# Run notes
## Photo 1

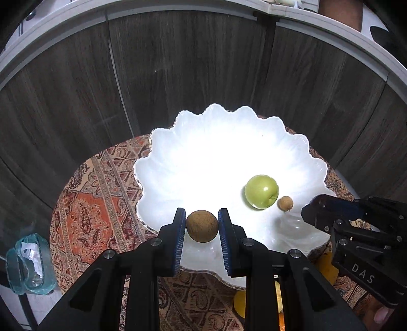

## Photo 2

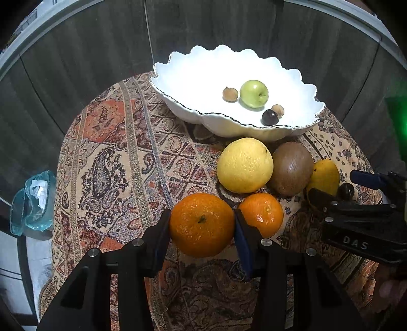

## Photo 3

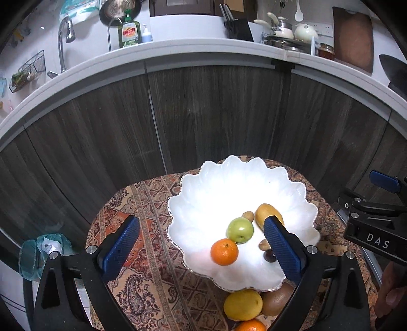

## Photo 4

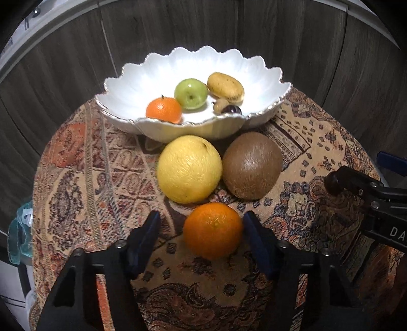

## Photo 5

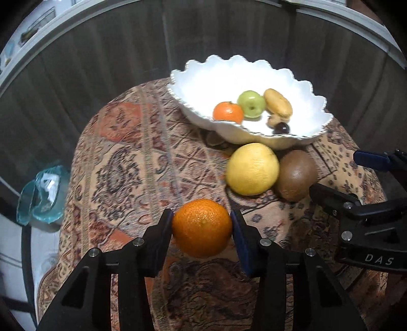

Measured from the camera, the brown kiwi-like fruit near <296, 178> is 14.6 cm away.
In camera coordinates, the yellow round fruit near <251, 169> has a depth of 14.2 cm.
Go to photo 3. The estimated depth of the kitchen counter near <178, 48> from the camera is 26.7 cm.
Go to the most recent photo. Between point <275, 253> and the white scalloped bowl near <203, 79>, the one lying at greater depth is the white scalloped bowl near <203, 79>.
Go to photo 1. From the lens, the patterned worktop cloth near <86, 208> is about 20.6 cm away.
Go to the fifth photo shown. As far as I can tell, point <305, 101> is 23.7 cm from the camera.
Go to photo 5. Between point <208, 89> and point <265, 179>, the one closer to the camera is point <265, 179>.
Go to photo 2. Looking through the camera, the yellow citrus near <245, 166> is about 13.3 cm away.
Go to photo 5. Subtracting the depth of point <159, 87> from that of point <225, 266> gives -19.8 cm.
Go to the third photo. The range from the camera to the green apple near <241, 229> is 24.8 cm.
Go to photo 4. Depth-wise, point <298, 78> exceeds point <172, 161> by 21.2 cm.
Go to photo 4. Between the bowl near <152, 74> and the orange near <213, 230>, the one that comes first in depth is the orange.
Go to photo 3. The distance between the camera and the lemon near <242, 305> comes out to 15.0 cm.
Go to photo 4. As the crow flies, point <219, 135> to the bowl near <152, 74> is 23.0 cm.
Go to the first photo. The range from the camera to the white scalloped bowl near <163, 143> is 22.3 cm.
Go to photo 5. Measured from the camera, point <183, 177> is 19.5 cm away.
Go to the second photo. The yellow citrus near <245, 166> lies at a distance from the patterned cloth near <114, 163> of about 16.7 cm.
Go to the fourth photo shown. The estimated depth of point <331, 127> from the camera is 17.9 cm.
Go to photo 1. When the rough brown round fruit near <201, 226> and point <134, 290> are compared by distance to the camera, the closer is point <134, 290>.
